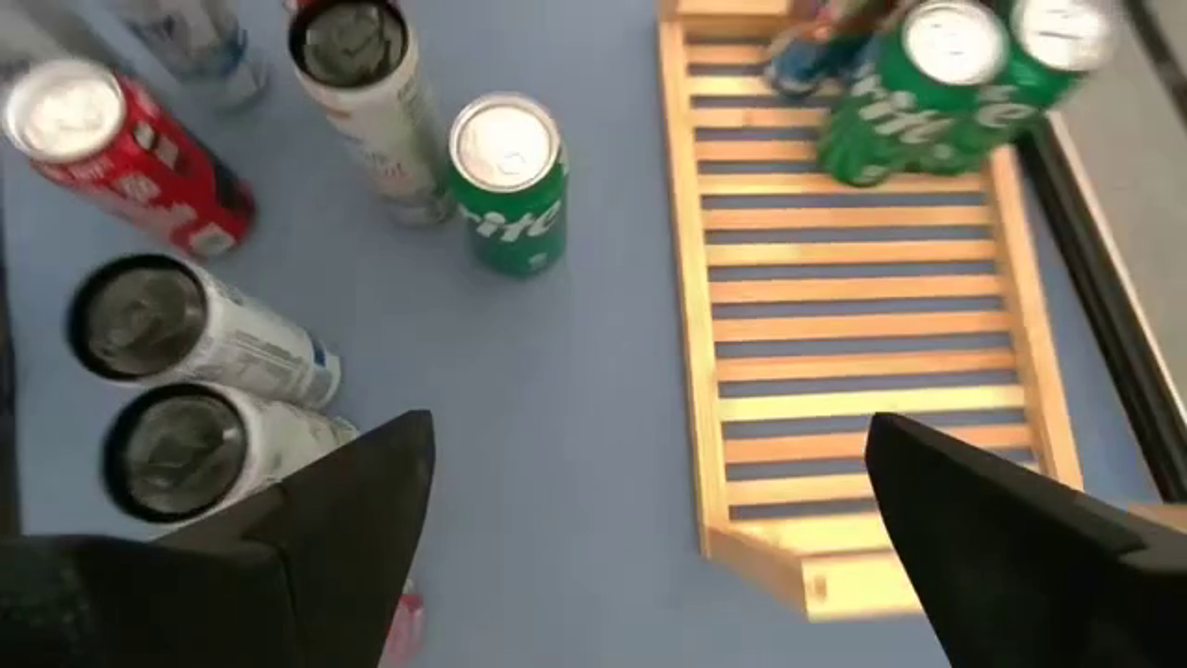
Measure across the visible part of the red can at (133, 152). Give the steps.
True span ≈ 6.0 cm
Endpoints: (104, 206), (159, 105)
Apparent span = √((159 − 104)² + (206 − 105)²) = 115 px
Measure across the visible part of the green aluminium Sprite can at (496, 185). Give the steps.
True span ≈ 5.7 cm
Endpoints: (457, 191), (565, 177)
Apparent span = √((565 − 457)² + (191 − 177)²) = 109 px
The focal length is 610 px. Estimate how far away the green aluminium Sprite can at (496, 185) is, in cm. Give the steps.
Distance = focal length × true span ÷ apparent span = 610 × 5.7 ÷ 109 = 31.9 cm
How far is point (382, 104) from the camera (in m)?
0.284
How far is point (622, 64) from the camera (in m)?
0.460
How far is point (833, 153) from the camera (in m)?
0.424
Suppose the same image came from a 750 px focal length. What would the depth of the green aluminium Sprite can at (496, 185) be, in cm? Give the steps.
Distance = focal length × true span ÷ apparent span = 750 × 5.7 ÷ 109 = 39.2 cm
